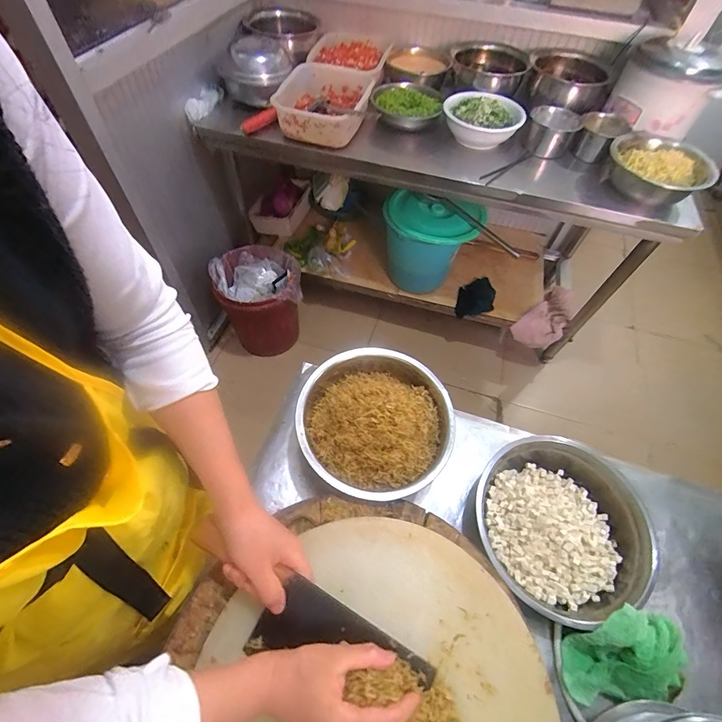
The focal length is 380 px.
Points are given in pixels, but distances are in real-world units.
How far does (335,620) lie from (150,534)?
0.688ft

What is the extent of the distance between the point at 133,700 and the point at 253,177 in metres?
1.390

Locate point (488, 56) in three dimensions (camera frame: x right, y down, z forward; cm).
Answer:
(43.2, -103.2, 127.6)

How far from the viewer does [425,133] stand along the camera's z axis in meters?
1.230

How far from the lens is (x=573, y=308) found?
167.0 cm

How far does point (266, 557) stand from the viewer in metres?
0.381

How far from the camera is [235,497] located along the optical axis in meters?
0.379

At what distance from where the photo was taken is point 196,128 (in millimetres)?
1185

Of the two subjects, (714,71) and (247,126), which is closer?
(247,126)

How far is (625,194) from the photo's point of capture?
3.889ft

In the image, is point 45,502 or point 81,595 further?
point 81,595

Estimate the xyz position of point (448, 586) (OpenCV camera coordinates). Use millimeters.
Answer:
(103, 265, 442)

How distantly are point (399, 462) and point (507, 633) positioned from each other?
22.5cm

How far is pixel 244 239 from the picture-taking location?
1.557 meters

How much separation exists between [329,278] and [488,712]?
1441 millimetres

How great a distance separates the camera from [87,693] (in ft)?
0.891

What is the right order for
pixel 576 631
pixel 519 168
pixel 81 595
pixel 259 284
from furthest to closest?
1. pixel 259 284
2. pixel 519 168
3. pixel 576 631
4. pixel 81 595

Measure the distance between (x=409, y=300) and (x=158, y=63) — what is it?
3.878 ft

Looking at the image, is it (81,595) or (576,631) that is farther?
(576,631)

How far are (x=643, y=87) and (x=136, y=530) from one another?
5.627 ft

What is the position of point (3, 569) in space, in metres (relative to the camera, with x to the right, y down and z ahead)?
(-0.196, 0.114, 0.207)

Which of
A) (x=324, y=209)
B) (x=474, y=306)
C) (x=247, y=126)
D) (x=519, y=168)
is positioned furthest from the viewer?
(x=324, y=209)

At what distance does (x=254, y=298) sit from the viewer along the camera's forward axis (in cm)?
137.5
